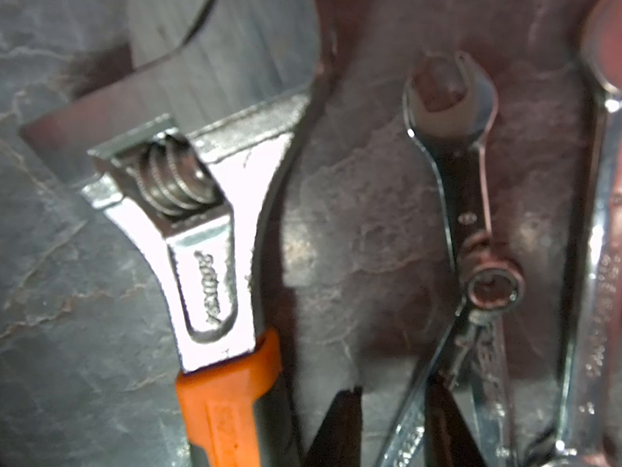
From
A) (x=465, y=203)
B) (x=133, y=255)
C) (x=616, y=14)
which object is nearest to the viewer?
(x=616, y=14)

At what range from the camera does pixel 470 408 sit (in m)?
0.10

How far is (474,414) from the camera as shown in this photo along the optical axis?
10.3cm

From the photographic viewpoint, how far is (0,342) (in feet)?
0.41

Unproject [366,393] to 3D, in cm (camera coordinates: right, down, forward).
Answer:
(1.5, 3.8, 10.7)

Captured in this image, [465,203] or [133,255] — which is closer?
[465,203]

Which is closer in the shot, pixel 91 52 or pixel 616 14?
pixel 616 14

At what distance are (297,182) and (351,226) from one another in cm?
1.4

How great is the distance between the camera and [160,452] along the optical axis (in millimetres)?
134

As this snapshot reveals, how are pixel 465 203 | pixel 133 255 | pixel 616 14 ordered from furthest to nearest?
pixel 133 255
pixel 465 203
pixel 616 14

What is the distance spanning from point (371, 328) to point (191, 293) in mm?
40

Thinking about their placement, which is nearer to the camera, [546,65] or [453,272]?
[546,65]

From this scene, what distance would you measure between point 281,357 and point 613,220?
81 millimetres

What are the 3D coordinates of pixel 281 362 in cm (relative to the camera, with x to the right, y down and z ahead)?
(-0.6, 3.0, 10.9)

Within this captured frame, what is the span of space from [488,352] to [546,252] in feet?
0.09

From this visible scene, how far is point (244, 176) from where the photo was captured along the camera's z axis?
7.5cm

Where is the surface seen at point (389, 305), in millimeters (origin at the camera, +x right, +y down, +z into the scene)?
(19, 15, 94)

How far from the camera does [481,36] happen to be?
6.4 centimetres

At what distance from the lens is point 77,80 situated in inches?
3.40

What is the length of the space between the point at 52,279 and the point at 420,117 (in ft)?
0.31

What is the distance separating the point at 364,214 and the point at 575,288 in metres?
0.05

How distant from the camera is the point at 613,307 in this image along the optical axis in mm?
77

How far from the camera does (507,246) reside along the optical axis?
8.1cm
